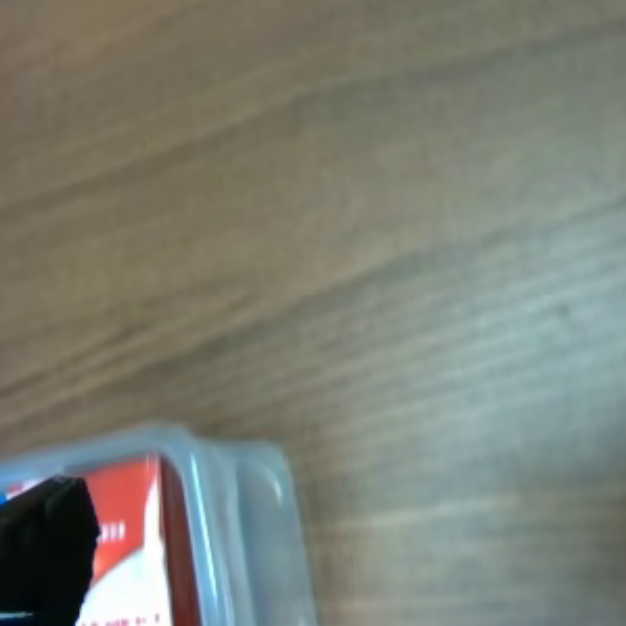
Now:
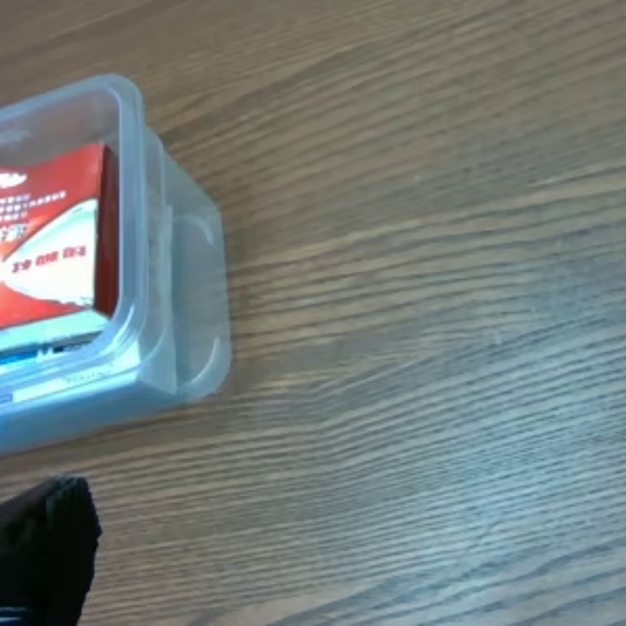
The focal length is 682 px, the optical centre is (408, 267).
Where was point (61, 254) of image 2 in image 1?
[133, 621]
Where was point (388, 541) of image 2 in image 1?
out of view
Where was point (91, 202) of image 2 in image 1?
[156, 546]
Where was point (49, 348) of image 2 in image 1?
out of view
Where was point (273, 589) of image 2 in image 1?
out of view
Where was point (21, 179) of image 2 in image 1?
hidden
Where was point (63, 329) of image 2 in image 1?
out of view
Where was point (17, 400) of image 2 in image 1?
out of view
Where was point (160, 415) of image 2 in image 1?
out of view
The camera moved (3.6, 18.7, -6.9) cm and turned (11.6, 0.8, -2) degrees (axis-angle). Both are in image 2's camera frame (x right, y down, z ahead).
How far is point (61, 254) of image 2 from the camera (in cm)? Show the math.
Match in image 1: (133, 621)
Lens distortion: small
Corrected for the turn = (133, 621) rotated by (-11.6, -0.8, 2) degrees = (65, 811)
Parallax in y = 811 - 254 = 557 px
Pixels from centre = 811 - 267 = 544 px
Depth = (focal length * move down - pixels from centre * move ahead) / parallax = (682 * 18.7 - 544 * (-6.9)) / 557 = (12753.4 - (-3753.6)) / 557 = 16507 / 557 = 29.6 cm
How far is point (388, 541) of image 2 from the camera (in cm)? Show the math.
Match in image 1: out of view, so can't triangulate
Depth: about 28.8 cm
